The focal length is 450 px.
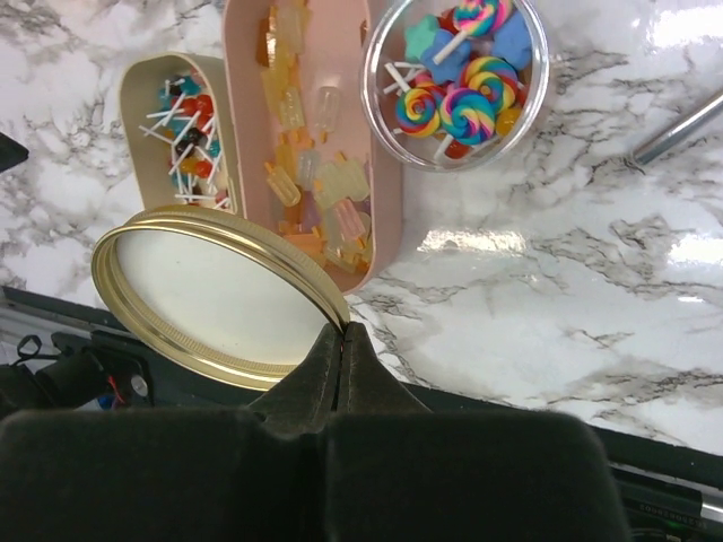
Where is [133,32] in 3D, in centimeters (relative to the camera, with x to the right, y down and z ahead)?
(-18.7, -19.5, 35.5)

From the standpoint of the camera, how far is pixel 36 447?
0.032 metres

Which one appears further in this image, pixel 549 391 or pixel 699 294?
pixel 549 391

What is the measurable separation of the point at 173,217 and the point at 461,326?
215 mm

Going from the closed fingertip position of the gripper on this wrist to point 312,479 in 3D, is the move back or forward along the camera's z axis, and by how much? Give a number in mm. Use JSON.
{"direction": "back", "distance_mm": 99}

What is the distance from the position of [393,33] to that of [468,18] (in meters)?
0.037

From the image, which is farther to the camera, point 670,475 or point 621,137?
point 670,475

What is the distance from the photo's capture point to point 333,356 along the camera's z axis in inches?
4.43

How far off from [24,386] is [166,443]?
0.574 m

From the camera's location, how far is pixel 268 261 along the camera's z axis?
122 millimetres

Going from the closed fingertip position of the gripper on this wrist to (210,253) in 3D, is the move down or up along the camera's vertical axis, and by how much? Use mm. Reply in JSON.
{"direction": "up", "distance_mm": 26}

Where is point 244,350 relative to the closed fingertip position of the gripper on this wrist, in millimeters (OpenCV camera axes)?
(-38, 9, 15)

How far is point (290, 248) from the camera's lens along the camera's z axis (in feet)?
0.419

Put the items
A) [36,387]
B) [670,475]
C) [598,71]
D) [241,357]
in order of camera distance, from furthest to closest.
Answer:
[36,387], [670,475], [598,71], [241,357]

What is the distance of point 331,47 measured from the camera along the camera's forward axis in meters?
0.271

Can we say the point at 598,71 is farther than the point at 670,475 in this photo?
No

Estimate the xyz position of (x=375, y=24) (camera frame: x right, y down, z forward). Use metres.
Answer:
(0.005, -0.117, 0.207)

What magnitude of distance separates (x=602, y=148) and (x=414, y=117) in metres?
0.097

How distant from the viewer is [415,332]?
0.316 metres

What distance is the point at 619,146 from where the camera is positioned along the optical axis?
21.9 centimetres

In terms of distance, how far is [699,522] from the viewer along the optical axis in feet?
0.853

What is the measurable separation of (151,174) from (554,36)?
297mm

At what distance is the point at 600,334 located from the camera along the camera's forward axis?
9.98 inches

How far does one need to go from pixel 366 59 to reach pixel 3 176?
1.808 feet

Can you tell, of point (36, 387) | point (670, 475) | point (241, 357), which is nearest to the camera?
point (241, 357)

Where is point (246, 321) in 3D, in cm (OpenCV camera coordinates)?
(-4.1, 1.7, 15.3)

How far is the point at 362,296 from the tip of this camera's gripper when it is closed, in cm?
17.9
